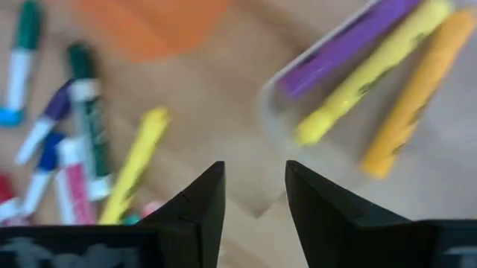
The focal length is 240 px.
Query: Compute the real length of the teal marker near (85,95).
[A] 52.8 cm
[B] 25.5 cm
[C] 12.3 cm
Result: [C] 12.3 cm
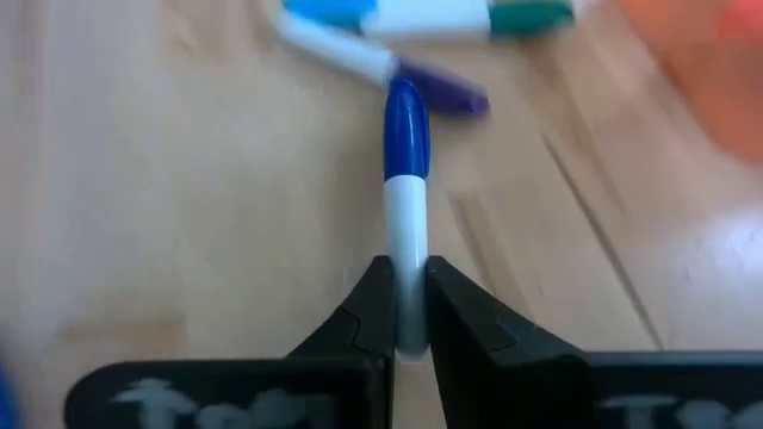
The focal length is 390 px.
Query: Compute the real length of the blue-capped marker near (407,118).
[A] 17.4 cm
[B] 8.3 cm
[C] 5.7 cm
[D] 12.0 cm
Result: [B] 8.3 cm
